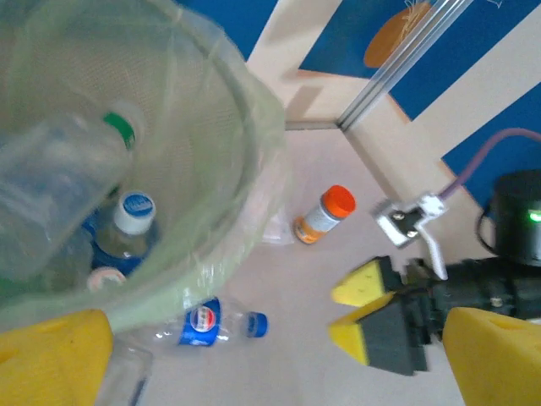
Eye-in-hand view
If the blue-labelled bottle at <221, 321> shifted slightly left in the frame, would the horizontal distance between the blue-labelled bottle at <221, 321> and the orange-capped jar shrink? no
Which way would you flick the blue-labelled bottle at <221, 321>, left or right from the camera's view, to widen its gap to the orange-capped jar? left
